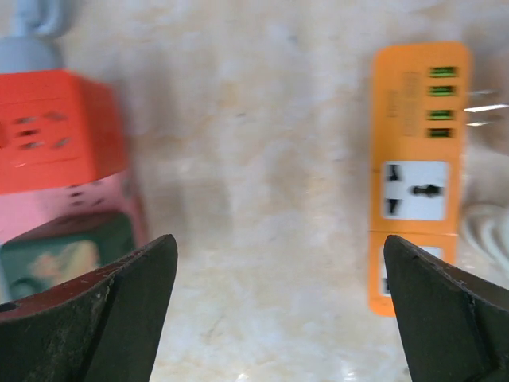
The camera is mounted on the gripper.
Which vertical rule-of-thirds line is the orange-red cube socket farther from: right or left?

Right.

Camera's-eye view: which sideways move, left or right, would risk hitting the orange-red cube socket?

Left.

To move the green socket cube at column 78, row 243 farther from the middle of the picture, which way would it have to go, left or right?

Left.

